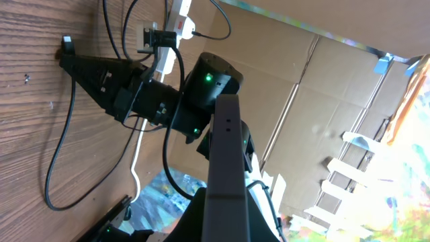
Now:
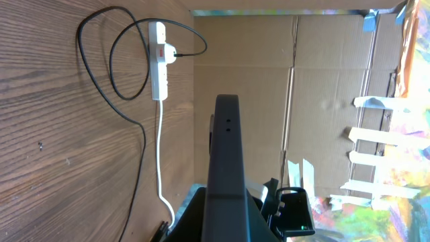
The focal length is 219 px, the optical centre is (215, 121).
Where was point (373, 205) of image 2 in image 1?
[328, 235]
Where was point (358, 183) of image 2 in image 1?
[321, 211]
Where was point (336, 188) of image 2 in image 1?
[300, 210]
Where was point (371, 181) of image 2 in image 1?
[334, 212]
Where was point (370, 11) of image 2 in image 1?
[386, 54]
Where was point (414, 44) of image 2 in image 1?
[414, 99]
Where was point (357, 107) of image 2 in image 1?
[344, 140]
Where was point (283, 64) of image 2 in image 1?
[290, 78]
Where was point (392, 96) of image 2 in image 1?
[379, 141]
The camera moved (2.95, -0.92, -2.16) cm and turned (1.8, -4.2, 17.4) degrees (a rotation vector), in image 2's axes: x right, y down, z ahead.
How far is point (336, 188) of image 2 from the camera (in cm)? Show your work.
Same point in image 1: (300, 210)
Lens distortion: small
Without the rotation = (300, 210) rotated by (-1.8, 4.2, -17.4) degrees = (345, 188)
Shift in x = 345 - 336 = 9 px, too small to triangulate
Estimated depth: about 104.0 cm
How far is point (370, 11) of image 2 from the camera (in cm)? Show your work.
Same point in image 1: (386, 54)
Lens distortion: small
Without the rotation = (386, 54) rotated by (-1.8, 4.2, -17.4) degrees = (382, 5)
Shift in x = 382 - 370 = 12 px
Pixels from centre = 382 - 215 = 167 px
Depth = (focal length * move right - pixels from centre * move ahead) / shift = (219 * 2.95 - 167 * (-2.16)) / 12 = (646.05 - (-360.72)) / 12 = 1006.77 / 12 = 83.9 cm
